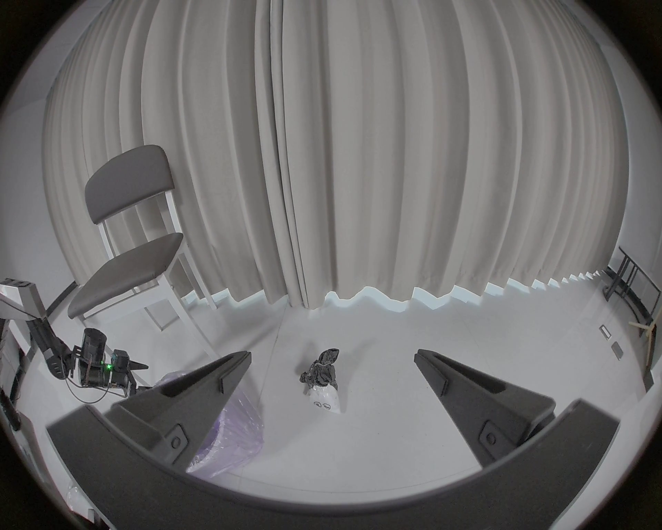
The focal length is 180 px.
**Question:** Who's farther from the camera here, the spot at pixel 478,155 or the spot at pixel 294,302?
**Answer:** The spot at pixel 294,302

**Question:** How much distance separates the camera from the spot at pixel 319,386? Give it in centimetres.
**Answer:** 41.0 cm

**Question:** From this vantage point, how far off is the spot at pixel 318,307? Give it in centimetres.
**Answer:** 76.3 cm

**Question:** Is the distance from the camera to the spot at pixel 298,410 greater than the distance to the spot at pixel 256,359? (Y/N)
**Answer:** N

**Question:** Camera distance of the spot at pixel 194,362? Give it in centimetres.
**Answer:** 55.7 cm

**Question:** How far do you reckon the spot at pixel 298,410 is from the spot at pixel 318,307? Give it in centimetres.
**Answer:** 41.3 cm

